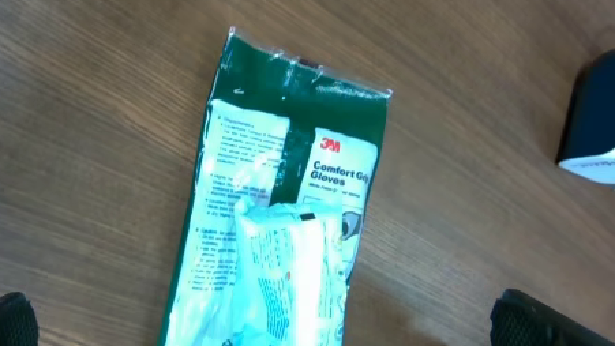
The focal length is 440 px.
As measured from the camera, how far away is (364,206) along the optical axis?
326 mm

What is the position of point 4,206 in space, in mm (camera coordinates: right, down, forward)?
(-163, 18, 224)

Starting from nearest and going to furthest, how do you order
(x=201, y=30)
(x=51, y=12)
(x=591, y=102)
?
(x=51, y=12), (x=201, y=30), (x=591, y=102)

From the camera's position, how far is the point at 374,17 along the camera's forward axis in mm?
331

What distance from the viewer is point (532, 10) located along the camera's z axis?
0.412 m

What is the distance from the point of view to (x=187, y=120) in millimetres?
269

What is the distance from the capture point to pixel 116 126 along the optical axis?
24.8cm

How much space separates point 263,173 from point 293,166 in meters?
0.022

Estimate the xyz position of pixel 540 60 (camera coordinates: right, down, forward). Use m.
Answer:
(0.212, -0.103, 0.421)

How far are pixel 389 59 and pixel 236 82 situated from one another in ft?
0.426

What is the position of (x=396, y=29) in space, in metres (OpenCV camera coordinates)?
(0.067, -0.110, 0.341)

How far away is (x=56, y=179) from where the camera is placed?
0.770 feet

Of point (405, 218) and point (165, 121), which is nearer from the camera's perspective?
point (165, 121)

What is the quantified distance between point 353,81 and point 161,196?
15.9cm

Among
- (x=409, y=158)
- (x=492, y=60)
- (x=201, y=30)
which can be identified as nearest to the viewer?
(x=201, y=30)

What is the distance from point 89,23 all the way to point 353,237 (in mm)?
219

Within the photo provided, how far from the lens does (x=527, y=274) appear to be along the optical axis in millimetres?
432

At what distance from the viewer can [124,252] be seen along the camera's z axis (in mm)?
256

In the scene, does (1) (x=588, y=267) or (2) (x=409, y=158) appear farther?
(1) (x=588, y=267)

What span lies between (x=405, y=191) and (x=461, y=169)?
0.199ft

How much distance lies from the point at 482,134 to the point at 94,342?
0.334 metres

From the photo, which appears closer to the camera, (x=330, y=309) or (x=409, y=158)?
(x=330, y=309)

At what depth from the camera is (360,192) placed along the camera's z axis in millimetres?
319
